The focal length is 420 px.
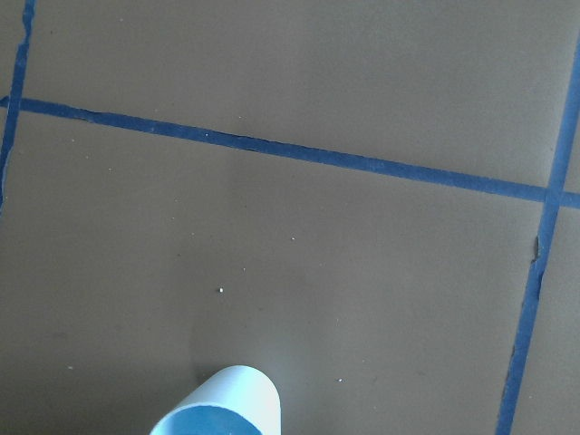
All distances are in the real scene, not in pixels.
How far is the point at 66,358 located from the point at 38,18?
0.260 metres

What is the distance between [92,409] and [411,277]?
26.0 cm

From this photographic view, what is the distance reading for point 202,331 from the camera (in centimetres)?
31.1

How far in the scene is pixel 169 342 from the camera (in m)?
0.313

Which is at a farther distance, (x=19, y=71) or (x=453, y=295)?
(x=19, y=71)

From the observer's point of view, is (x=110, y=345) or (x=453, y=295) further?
(x=110, y=345)

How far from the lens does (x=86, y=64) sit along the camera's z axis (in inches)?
12.32

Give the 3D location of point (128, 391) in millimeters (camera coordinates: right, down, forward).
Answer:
(-124, 133, 318)

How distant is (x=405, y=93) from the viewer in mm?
291

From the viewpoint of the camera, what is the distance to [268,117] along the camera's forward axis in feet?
0.986

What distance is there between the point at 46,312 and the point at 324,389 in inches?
8.64

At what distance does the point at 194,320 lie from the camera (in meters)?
0.311

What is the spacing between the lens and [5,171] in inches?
12.67

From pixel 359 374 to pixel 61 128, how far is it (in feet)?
0.941

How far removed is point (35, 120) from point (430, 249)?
1.012 ft

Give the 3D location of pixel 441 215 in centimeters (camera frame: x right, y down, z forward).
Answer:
(10.4, -0.1, 29.1)

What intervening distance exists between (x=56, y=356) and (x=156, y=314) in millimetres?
87

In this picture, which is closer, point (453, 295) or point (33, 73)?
point (453, 295)

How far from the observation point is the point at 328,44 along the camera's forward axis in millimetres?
295

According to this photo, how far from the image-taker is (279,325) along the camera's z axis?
30.5 centimetres

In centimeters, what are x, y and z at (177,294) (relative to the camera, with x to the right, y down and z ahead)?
(-8.5, 5.9, 31.2)
